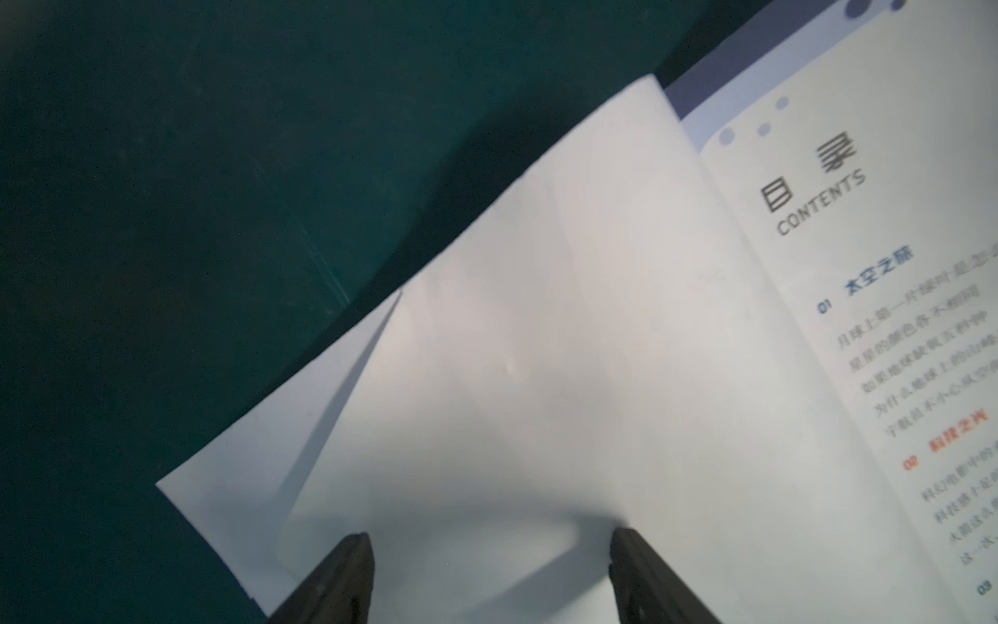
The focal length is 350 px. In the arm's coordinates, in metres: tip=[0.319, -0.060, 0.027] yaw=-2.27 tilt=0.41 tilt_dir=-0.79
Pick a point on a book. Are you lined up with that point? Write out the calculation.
Book: at (691, 349)
Going straight down, the gripper lands at: (494, 519)
Offset right in the image ≈ 0.048 m
Offset up in the image ≈ 0.044 m
Image right, in the arm's axes = (cos(yaw), sin(yaw)) = (cos(-2.27), sin(-2.27)) = (-0.644, -0.765)
Image up, in the arm's axes = (-sin(yaw), cos(yaw)) = (0.765, -0.644)
Move = offset right × image right + offset up × image up = 0.048 × (-0.644, -0.765) + 0.044 × (0.765, -0.644) = (0.003, -0.065) m
Target = tip + move = (0.319, -0.060) + (0.003, -0.065) = (0.322, -0.125) m
Length of the move = √(0.003² + (-0.065)²) = 0.065 m
Lined up (within 0.02 m)? 0.065 ≥ 0.02, so no
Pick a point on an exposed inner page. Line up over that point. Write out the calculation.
Exposed inner page: at (594, 384)
Going straight down, the gripper lands at: (494, 519)
Offset right in the image ≈ 0.025 m
Offset up in the image ≈ 0.035 m
Image right, in the arm's axes = (cos(yaw), sin(yaw)) = (cos(-2.27), sin(-2.27)) = (-0.644, -0.765)
Image up, in the arm's axes = (-sin(yaw), cos(yaw)) = (0.765, -0.644)
Move = offset right × image right + offset up × image up = 0.025 × (-0.644, -0.765) + 0.035 × (0.765, -0.644) = (0.011, -0.042) m
Target = tip + move = (0.319, -0.060) + (0.011, -0.042) = (0.330, -0.102) m
Length of the move = √(0.011² + (-0.042)²) = 0.043 m
Lined up to begin with (within 0.02 m)? 0.043 ≥ 0.02, so no
